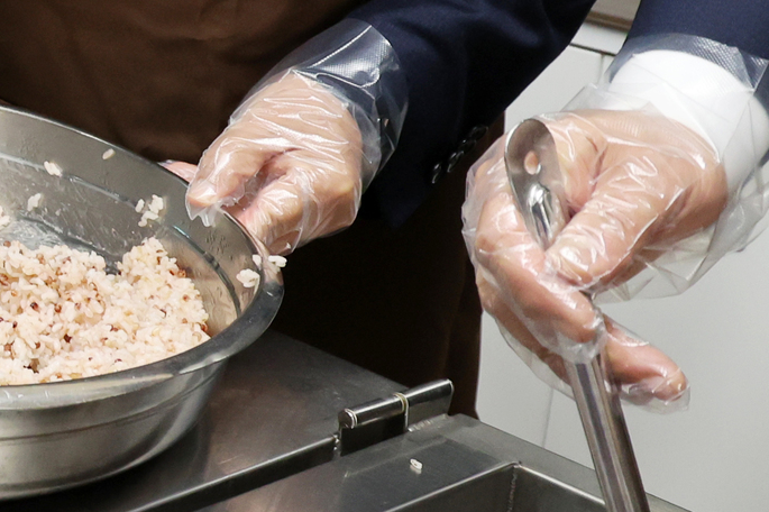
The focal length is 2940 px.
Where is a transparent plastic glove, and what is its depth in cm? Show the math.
Location: (598, 239)
Edges: (536, 360), (657, 111)
Apparent size = sqrt((657 - 536)**2 + (360 - 111)**2) = 277 px
True size ~ 10.5 cm
Depth = focal length * true size / apparent size = 2940 * 10.5 / 277 = 111.4 cm
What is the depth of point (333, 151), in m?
1.281
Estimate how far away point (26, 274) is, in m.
1.221
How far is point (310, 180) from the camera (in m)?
1.262
